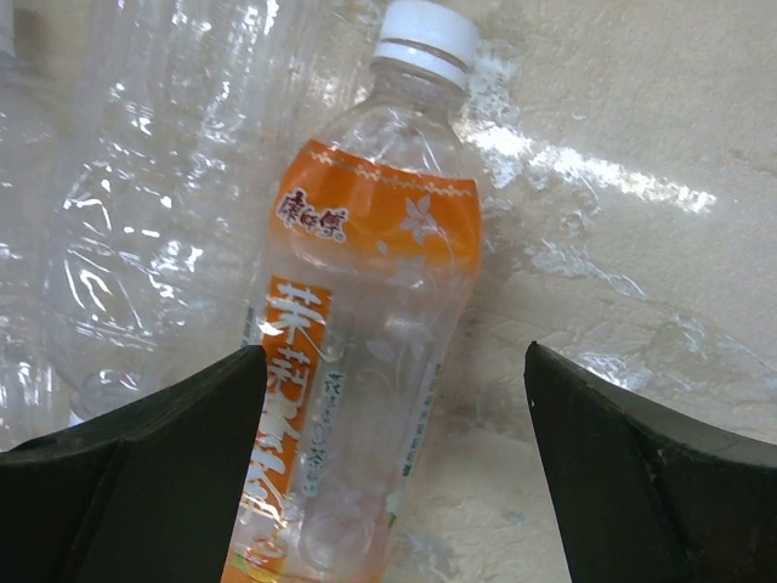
How far is it, along the gripper's heading, from the fingertips to the bottle at (x=370, y=267)? A rough figure will do.
=> 2 cm
